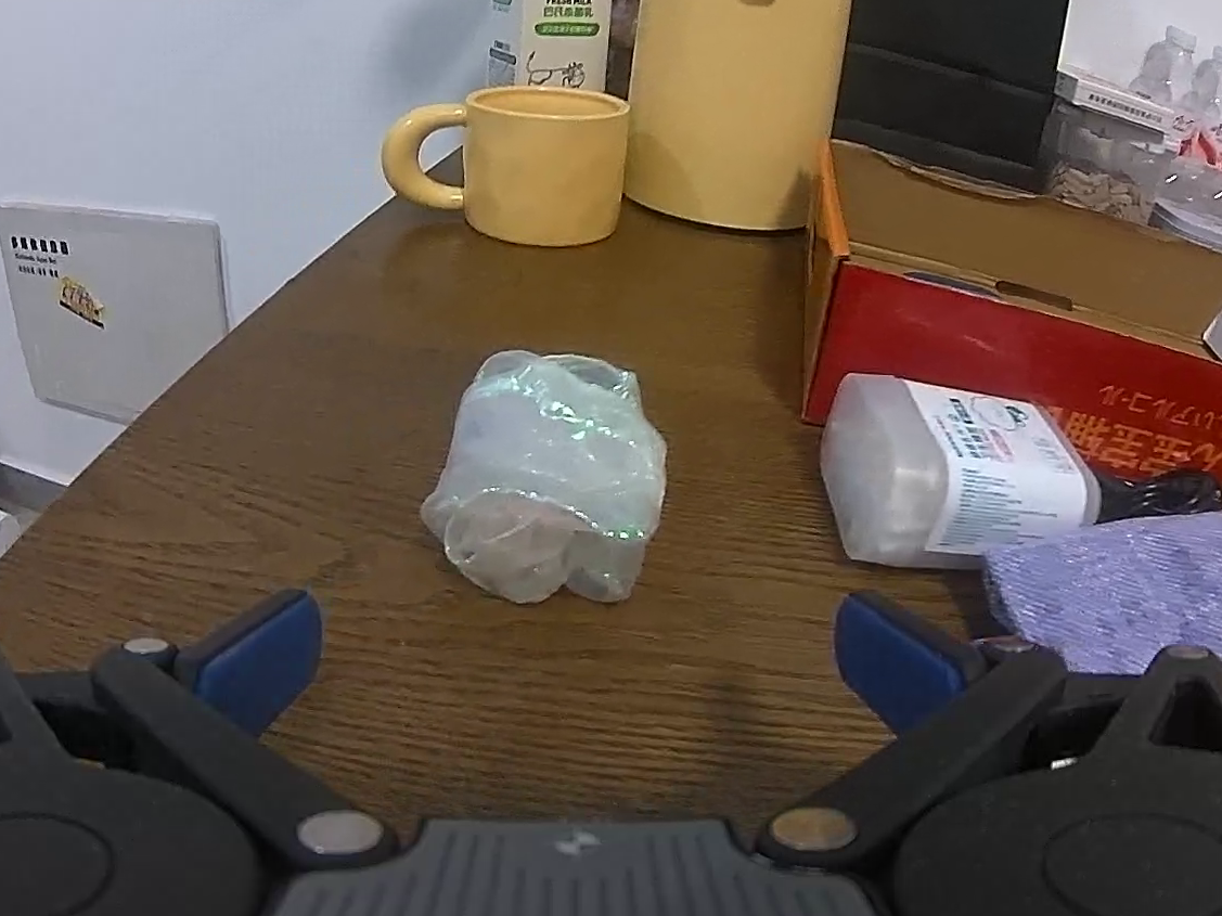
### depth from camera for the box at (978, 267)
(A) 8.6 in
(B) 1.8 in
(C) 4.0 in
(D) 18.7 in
(D)

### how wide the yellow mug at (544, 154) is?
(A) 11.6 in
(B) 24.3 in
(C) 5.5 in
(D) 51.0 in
(C)

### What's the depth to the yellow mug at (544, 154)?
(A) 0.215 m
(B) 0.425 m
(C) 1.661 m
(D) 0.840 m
(B)

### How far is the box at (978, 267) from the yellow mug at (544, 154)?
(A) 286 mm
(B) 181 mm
(A)

